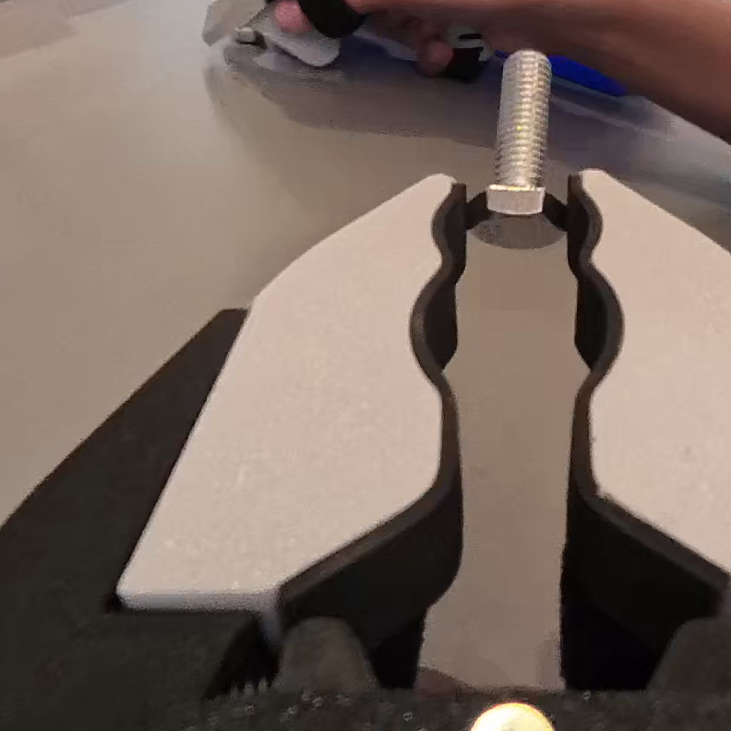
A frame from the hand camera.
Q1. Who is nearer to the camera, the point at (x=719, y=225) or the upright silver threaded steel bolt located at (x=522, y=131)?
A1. the upright silver threaded steel bolt located at (x=522, y=131)

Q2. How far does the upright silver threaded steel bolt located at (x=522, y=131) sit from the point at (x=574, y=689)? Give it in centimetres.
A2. 13.3 centimeters

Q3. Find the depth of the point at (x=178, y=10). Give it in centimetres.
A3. 45.2 centimeters

